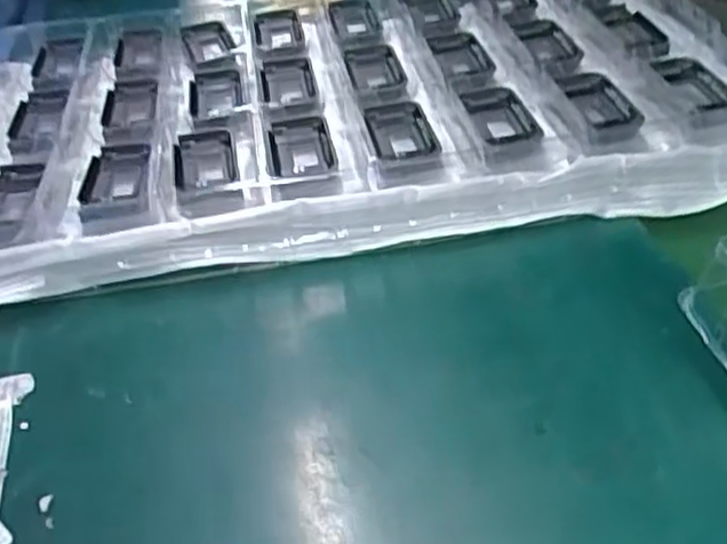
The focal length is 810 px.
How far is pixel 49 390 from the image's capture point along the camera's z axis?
1.269 ft

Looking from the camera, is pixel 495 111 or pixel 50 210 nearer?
pixel 50 210

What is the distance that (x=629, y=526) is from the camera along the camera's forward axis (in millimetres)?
313

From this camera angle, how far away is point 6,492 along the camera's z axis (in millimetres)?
338

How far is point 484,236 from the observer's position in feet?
1.470

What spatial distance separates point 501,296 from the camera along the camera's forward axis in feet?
1.373

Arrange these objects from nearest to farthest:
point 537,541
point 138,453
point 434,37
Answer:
1. point 537,541
2. point 138,453
3. point 434,37

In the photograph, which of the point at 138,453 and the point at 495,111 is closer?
the point at 138,453

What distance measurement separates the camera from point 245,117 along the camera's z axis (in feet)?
1.610

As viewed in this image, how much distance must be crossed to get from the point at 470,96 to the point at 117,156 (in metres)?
0.216

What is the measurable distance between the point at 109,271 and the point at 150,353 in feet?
0.174

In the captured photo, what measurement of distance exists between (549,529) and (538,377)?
0.076 metres

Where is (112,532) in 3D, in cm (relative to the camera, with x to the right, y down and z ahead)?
(-10.1, 10.4, 32.6)

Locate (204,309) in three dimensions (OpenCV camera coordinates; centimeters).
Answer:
(-8.5, 2.0, 43.1)

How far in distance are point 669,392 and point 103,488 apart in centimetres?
24.8

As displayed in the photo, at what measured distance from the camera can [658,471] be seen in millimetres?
333

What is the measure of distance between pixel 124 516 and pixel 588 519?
0.184 m

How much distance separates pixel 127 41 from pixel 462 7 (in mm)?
244

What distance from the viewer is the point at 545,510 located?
12.51 inches

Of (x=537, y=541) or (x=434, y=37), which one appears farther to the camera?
(x=434, y=37)

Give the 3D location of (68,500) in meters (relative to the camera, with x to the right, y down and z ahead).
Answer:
(-0.123, 0.094, 0.336)

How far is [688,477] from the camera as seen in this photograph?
0.329 metres

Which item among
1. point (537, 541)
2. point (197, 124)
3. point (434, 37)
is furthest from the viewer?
point (434, 37)
